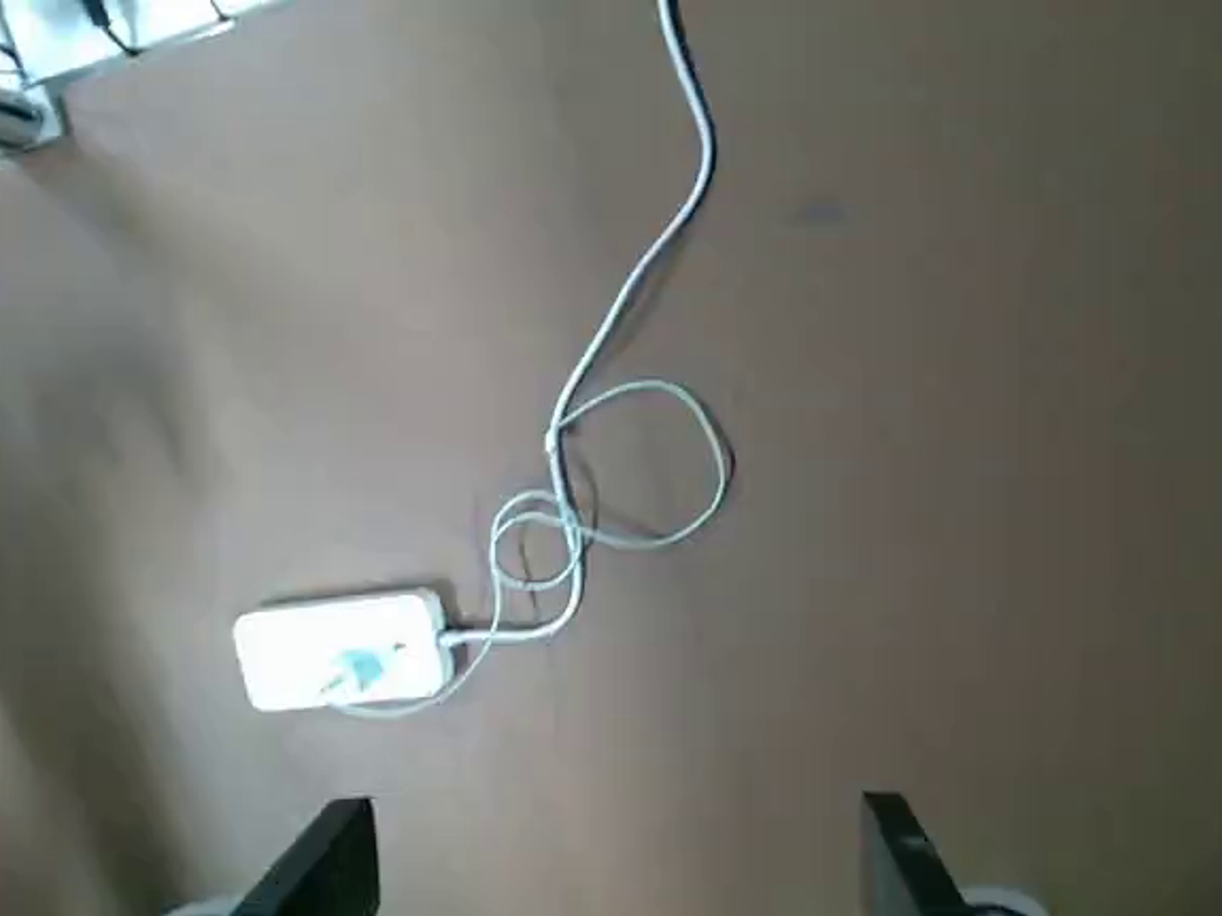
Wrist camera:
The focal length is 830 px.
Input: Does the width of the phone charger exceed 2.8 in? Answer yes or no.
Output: yes
